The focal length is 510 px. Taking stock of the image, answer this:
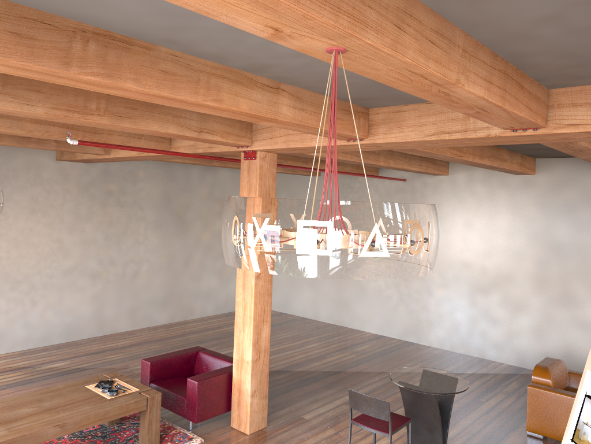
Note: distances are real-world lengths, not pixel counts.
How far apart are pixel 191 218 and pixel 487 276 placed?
5874mm

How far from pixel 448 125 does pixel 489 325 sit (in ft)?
18.9

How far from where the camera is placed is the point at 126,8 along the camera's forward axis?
2.33m

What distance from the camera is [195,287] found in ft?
35.5

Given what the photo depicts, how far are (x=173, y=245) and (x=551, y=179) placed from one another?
23.0 ft

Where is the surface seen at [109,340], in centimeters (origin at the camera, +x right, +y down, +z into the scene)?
(-324, 249, 894)

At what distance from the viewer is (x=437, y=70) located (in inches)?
88.5

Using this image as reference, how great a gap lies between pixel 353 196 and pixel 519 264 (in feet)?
11.4

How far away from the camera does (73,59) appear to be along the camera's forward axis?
2506 mm

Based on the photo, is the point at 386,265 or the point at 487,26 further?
the point at 487,26

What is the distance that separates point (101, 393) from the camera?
5.13 meters

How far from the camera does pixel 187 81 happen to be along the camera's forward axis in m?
3.03

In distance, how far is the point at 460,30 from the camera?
2.42m

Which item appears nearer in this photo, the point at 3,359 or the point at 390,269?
the point at 390,269

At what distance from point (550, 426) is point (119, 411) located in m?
4.58

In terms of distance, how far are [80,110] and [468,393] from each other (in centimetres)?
610

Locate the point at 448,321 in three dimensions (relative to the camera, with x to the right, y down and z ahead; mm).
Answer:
(2739, 2192, 9139)

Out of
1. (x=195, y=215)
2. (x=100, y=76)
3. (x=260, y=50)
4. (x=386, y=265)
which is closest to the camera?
(x=386, y=265)

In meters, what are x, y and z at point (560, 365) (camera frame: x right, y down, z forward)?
(3.21, 2.01, 6.18)

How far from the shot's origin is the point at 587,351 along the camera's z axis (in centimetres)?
770

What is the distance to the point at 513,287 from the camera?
27.7 ft

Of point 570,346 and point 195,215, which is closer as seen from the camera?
point 570,346

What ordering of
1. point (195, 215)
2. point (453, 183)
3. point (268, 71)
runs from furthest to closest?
point (195, 215) → point (453, 183) → point (268, 71)
